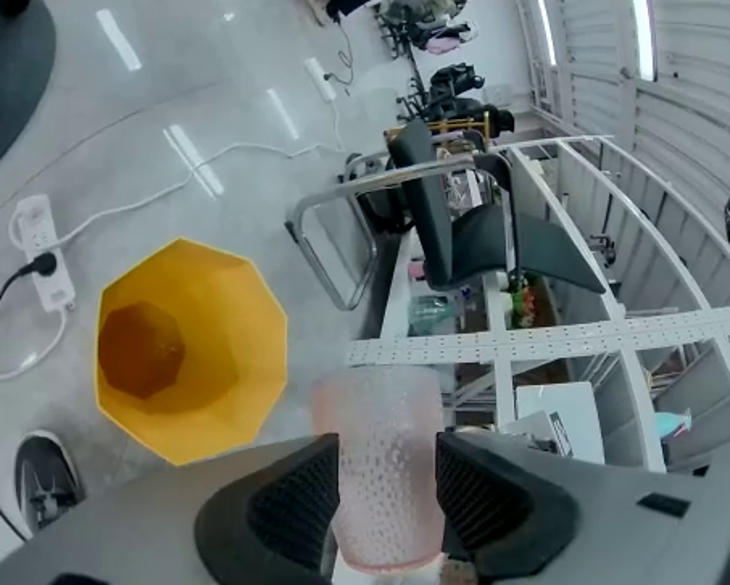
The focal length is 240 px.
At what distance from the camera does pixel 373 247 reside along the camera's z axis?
1283 millimetres

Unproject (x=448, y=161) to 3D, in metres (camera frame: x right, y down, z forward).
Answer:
(0.180, -0.294, 0.493)

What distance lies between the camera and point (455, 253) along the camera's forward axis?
87.2 centimetres

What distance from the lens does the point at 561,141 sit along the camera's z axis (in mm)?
1582

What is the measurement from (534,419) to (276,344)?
32.0cm

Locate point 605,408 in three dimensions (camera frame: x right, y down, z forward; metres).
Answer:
(0.968, 0.453, 0.647)

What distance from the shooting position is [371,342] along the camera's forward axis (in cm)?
95.5

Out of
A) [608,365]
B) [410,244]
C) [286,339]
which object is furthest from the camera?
[410,244]

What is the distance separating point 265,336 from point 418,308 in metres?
0.920

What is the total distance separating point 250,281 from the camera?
304 mm

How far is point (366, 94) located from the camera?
1.595 m

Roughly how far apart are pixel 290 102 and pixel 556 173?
238.0cm

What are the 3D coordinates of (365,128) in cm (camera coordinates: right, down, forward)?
(-1.5, -108.7, 146.6)

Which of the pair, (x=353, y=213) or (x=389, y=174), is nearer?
(x=389, y=174)

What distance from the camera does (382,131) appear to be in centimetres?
179.9

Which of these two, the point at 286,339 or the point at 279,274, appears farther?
the point at 279,274

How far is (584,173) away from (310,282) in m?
2.003

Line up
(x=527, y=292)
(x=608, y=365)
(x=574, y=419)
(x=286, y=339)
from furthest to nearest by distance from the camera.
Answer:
1. (x=527, y=292)
2. (x=608, y=365)
3. (x=574, y=419)
4. (x=286, y=339)

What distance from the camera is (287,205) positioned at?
77.2 cm

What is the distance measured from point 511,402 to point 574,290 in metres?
0.814

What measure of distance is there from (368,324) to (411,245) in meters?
0.532

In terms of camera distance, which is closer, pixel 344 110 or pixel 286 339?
pixel 286 339

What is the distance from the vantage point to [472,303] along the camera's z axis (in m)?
1.072
